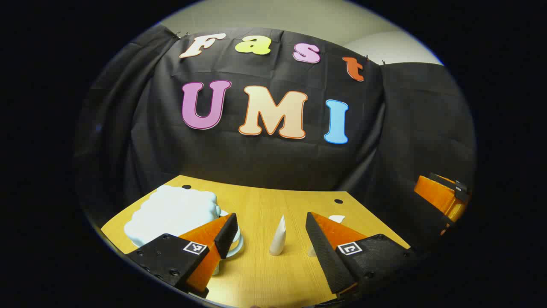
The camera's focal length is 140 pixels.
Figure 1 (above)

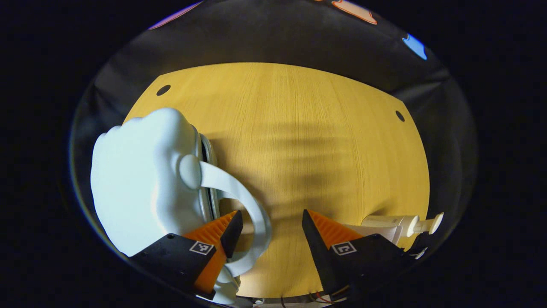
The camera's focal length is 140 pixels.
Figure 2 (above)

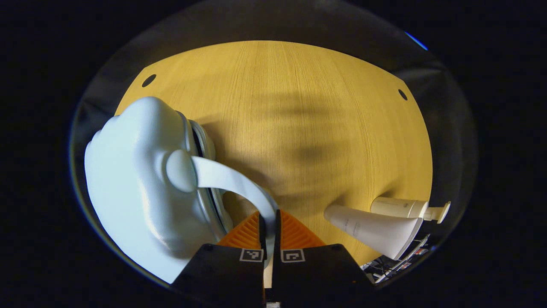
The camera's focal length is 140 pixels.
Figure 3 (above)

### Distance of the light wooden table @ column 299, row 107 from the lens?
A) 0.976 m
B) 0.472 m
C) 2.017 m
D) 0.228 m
D

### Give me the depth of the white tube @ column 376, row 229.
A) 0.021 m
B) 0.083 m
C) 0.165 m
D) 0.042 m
B

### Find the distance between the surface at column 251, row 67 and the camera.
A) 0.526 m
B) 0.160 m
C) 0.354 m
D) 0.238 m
D

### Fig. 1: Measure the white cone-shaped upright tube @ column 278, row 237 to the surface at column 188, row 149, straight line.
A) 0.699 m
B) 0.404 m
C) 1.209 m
A

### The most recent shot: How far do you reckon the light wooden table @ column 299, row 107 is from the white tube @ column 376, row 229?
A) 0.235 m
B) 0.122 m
A

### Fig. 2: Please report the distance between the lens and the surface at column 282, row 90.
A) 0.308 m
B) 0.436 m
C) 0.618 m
A

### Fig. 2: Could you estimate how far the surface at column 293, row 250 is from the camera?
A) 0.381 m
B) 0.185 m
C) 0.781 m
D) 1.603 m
B

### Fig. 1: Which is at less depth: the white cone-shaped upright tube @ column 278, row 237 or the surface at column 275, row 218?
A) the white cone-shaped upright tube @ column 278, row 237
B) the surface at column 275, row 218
A

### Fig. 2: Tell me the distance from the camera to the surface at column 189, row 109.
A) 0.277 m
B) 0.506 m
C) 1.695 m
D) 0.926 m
A

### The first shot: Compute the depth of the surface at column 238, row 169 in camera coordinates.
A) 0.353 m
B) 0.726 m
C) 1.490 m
B

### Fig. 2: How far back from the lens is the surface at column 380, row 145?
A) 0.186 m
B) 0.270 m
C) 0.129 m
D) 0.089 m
B

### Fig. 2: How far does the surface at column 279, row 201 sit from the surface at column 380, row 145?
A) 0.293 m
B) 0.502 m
A

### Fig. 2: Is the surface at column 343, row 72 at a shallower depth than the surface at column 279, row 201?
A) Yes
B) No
B

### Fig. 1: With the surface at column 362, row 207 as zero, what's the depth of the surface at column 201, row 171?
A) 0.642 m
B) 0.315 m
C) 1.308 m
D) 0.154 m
D

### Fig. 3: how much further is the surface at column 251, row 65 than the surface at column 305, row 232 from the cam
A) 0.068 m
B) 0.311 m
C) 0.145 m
C

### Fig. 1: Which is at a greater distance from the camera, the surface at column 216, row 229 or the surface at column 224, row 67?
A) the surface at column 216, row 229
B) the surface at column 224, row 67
B

